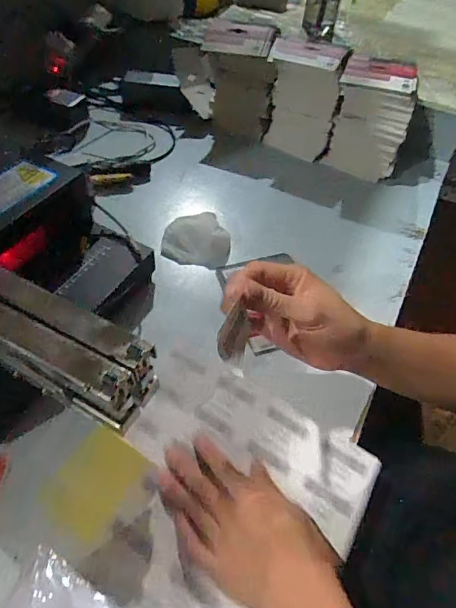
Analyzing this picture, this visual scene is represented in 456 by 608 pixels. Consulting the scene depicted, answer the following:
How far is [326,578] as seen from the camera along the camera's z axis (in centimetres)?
30.7

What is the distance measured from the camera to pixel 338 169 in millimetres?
700

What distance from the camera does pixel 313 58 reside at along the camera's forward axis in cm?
64.6

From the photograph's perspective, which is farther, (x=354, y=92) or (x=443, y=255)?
(x=443, y=255)

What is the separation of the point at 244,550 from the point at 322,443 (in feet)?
0.408

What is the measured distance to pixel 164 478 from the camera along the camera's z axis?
0.373 metres

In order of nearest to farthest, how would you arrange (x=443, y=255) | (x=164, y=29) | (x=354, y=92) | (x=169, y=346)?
(x=169, y=346) → (x=354, y=92) → (x=164, y=29) → (x=443, y=255)

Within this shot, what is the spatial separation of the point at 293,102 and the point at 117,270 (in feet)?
1.357

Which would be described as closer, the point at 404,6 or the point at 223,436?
the point at 223,436

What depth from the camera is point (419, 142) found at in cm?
71.3

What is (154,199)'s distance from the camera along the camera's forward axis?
0.634 meters

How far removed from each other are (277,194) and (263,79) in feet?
0.631

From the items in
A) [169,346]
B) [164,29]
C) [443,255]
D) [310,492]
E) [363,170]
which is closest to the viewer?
[310,492]

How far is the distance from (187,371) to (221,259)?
17.0 centimetres

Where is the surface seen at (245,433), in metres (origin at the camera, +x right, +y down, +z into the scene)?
(0.016, 0.124, 0.411)

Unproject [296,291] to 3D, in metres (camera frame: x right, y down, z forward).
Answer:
(0.051, -0.010, 0.321)

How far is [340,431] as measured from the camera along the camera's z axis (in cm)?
41.9

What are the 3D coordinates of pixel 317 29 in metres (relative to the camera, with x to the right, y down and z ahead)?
(0.199, -0.614, 0.930)

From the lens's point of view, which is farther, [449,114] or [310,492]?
[449,114]

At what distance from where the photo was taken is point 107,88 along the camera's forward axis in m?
0.773

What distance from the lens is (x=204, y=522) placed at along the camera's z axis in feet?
1.148

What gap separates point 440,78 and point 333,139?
292mm

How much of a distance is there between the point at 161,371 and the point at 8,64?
1.835ft
